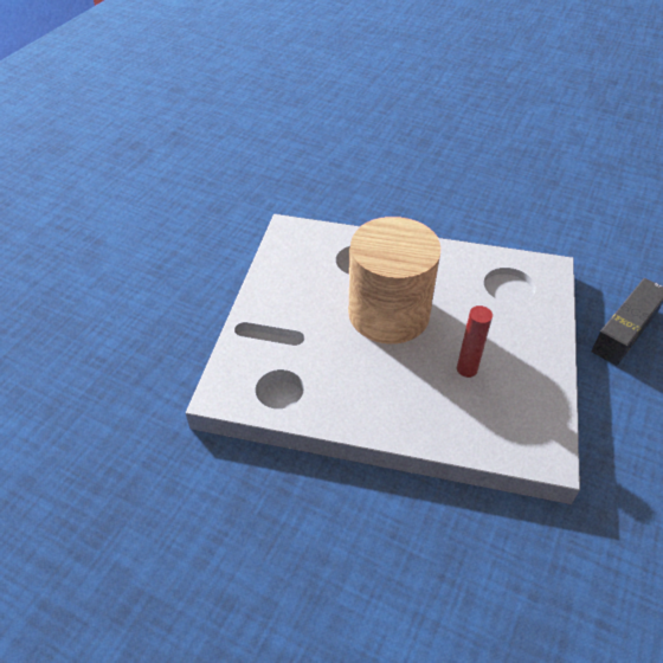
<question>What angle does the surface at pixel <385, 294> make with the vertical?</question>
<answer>Around 0 degrees.</answer>
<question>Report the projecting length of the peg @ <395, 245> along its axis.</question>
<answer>Around 5 cm.</answer>
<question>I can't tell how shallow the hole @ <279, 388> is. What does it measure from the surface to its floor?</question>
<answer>Around 1 cm.</answer>
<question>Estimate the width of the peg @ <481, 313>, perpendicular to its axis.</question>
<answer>Around 1 cm.</answer>
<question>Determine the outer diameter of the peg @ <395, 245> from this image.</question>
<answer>Around 5 cm.</answer>
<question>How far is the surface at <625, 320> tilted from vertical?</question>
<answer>Around 90 degrees.</answer>
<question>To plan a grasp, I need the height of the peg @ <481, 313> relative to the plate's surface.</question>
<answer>Around 4 cm.</answer>
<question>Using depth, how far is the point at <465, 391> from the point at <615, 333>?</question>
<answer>Around 10 cm.</answer>
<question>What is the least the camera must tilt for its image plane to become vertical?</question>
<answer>Around 49 degrees.</answer>
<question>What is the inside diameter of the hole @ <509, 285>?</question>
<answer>Around 3 cm.</answer>
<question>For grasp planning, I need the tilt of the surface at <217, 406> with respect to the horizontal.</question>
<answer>Around 0 degrees.</answer>
